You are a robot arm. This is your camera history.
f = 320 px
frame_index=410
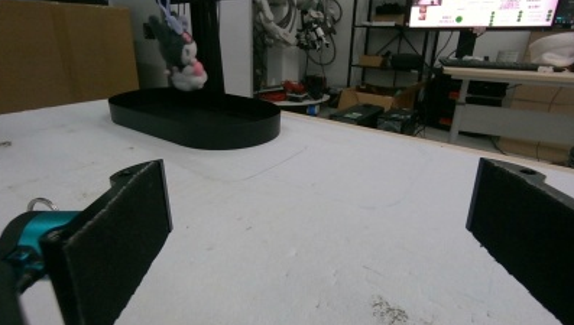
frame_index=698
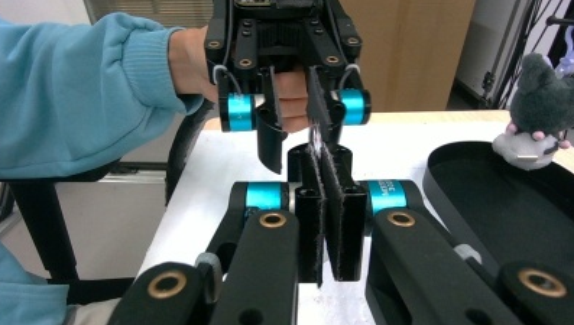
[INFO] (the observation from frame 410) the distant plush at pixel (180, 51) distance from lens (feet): 1.6
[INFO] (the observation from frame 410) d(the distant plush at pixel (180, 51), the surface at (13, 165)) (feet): 0.9
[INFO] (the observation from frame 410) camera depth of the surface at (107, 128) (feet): 1.5
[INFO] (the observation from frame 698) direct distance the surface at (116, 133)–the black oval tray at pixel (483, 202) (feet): 1.3
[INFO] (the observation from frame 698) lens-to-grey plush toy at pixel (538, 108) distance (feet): 1.0
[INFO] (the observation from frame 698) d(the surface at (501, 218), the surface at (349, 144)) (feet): 0.7
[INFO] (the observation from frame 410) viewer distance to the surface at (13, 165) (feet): 1.1
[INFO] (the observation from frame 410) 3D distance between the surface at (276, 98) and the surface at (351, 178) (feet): 9.2
